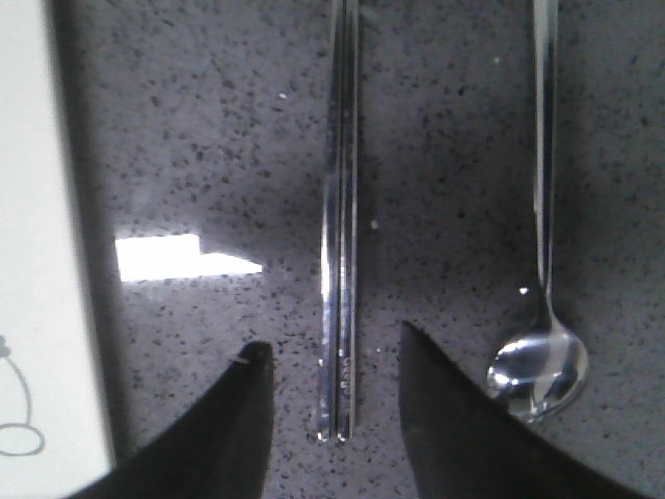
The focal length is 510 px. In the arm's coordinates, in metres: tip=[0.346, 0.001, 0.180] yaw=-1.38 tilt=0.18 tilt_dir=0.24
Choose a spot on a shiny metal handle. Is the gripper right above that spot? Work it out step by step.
Shiny metal handle: at (543, 137)
Spot straight below the gripper: (341, 294)
Error right in the picture ~ 0.069 m
Error up in the picture ~ 0.053 m
Picture right, in the arm's axes = (cos(yaw), sin(yaw)) = (cos(-1.38), sin(-1.38)) = (0.190, -0.982)
Picture up, in the arm's axes = (-sin(yaw), cos(yaw)) = (0.982, 0.190)
Move = error right * picture right + error up * picture up = 0.069 * (0.190, -0.982) + 0.053 * (0.982, 0.190) = (0.065, -0.058) m
Target = tip + move = (0.346, 0.001) + (0.065, -0.058) = (0.411, -0.057) m
Distance to move = sqrt(0.065**2 + (-0.058)**2) = 0.087 m
Lined up (within 0.02 m)? 0.087 >= 0.02, so no
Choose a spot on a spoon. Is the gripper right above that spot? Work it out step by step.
Spoon: at (538, 369)
Spot straight below the gripper: (341, 294)
Error right in the picture ~ 0.072 m
Error up in the picture ~ -0.030 m
Picture right, in the arm's axes = (cos(yaw), sin(yaw)) = (cos(-1.38), sin(-1.38)) = (0.190, -0.982)
Picture up, in the arm's axes = (-sin(yaw), cos(yaw)) = (0.982, 0.190)
Move = error right * picture right + error up * picture up = 0.072 * (0.190, -0.982) + (-0.030) * (0.982, 0.190) = (-0.016, -0.076) m
Target = tip + move = (0.346, 0.001) + (-0.016, -0.076) = (0.330, -0.075) m
Distance to move = sqrt((-0.016)**2 + (-0.076)**2) = 0.078 m
Lined up (within 0.02 m)? 0.078 >= 0.02, so no
